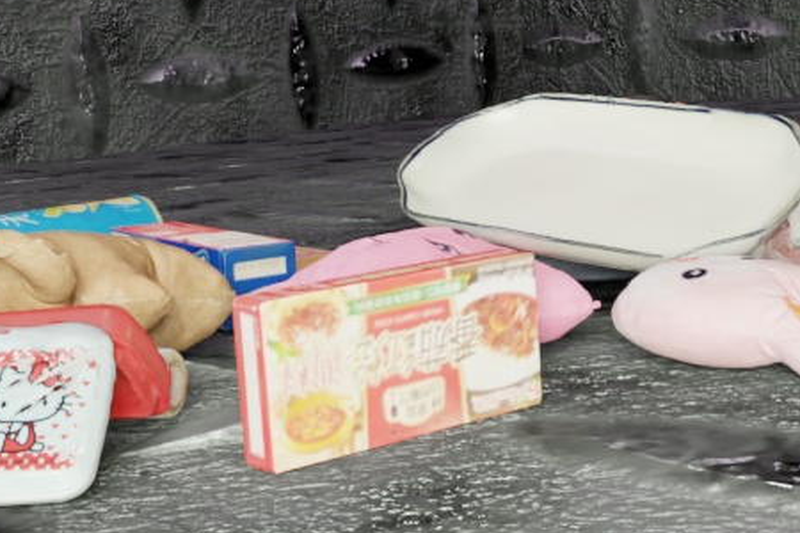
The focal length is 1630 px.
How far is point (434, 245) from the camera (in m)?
0.847
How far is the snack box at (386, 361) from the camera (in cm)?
73.1
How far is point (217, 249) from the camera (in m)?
1.101
